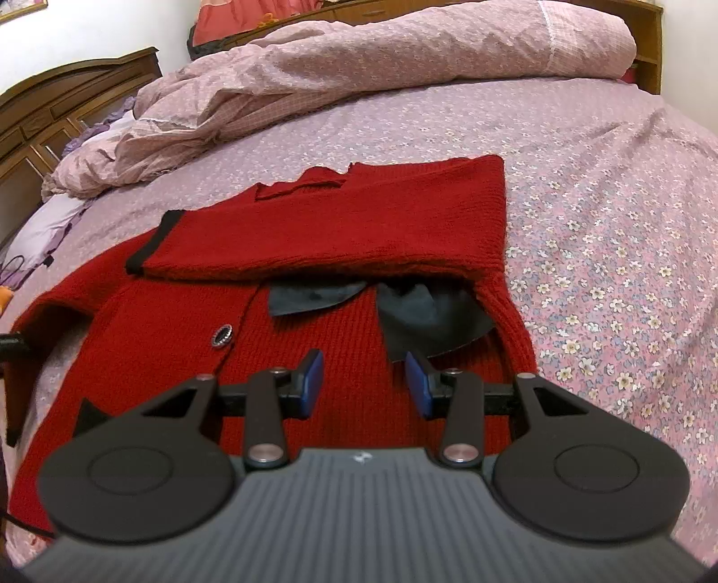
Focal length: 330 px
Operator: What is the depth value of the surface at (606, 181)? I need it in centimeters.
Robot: Approximately 26.6 cm
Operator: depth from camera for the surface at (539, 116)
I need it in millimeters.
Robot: Approximately 417 mm
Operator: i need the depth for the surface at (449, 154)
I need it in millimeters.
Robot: Approximately 375 mm
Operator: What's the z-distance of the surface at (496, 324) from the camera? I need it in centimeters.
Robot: Approximately 17.5 cm
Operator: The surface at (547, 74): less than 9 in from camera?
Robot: No
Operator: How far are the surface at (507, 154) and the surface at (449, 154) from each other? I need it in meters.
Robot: Approximately 0.070 m
